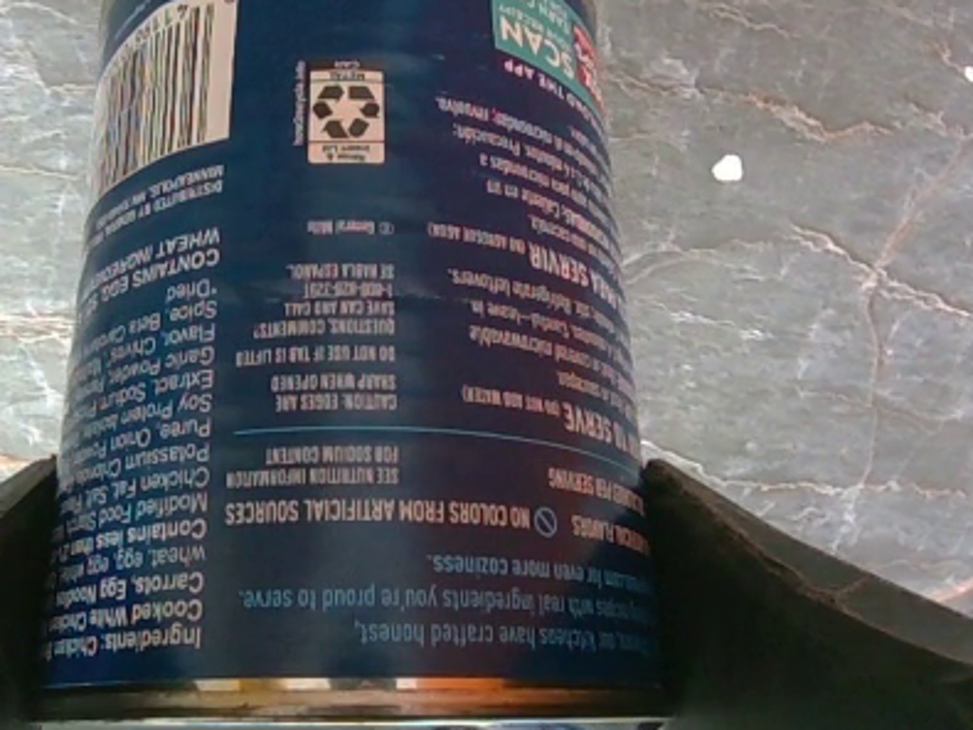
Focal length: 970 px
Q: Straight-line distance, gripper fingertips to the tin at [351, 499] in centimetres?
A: About 4.9 cm.
